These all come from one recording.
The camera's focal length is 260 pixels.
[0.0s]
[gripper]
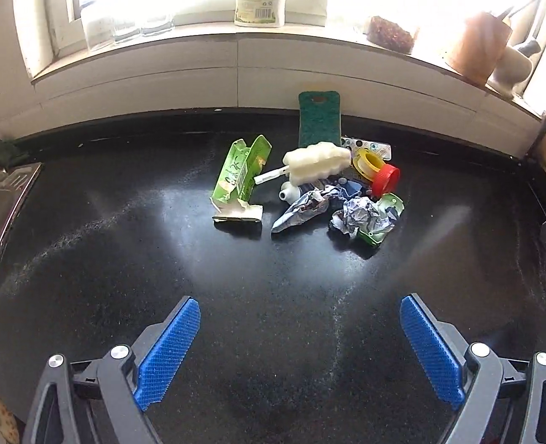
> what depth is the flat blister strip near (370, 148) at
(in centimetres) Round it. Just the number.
39
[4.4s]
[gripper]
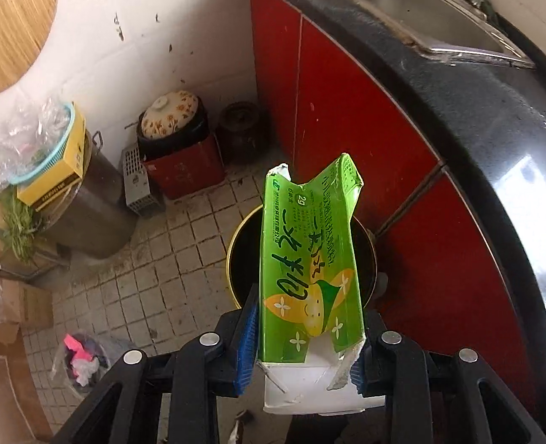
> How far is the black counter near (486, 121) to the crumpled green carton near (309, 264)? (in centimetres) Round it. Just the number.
23
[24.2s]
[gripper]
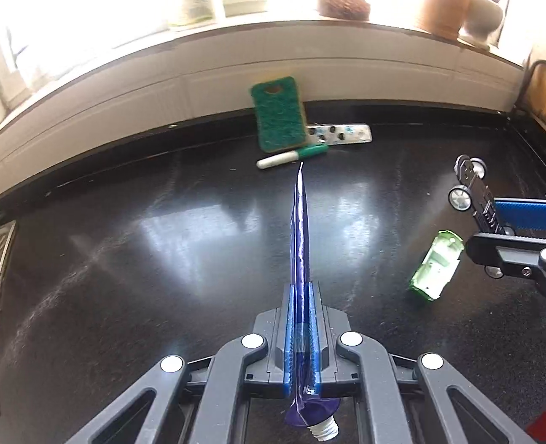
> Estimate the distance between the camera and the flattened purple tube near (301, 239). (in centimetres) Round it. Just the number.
13
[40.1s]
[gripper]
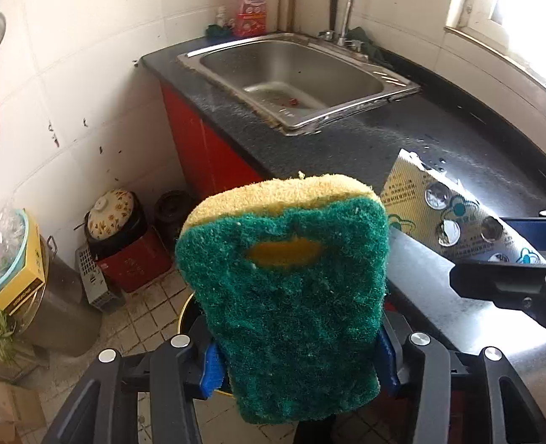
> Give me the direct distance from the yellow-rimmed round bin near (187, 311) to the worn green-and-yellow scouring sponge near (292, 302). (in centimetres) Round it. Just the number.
45
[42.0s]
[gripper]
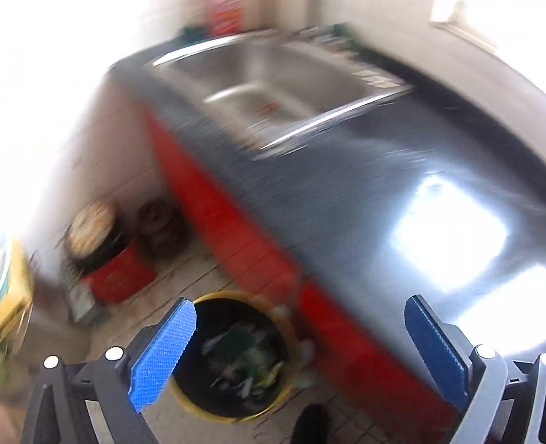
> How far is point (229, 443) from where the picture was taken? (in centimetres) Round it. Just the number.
64
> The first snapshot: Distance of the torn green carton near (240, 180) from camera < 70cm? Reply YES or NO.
YES
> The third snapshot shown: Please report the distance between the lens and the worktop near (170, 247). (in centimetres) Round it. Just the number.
28
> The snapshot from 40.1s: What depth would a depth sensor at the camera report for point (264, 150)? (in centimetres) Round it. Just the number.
32
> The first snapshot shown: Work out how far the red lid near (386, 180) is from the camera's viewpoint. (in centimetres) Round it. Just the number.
31
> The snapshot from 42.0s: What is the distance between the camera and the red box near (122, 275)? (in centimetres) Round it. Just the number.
84
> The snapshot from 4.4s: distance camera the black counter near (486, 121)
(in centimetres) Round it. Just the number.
17
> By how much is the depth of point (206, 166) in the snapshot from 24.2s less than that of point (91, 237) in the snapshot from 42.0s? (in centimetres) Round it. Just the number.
36
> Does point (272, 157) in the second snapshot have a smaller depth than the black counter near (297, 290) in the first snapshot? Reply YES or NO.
NO
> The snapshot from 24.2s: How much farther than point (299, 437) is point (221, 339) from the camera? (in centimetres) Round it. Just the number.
6
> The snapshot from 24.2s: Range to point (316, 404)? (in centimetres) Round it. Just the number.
9
